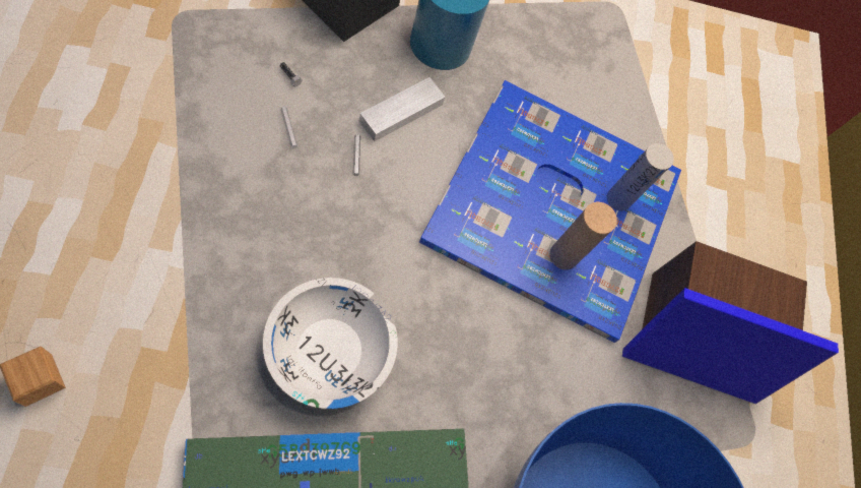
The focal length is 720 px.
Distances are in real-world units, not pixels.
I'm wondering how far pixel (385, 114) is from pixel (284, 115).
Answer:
~0.074 m
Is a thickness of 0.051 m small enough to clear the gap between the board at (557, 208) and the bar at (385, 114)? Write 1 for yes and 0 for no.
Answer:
0
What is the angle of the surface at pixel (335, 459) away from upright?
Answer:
~90°
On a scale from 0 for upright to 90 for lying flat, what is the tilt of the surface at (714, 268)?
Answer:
~90°
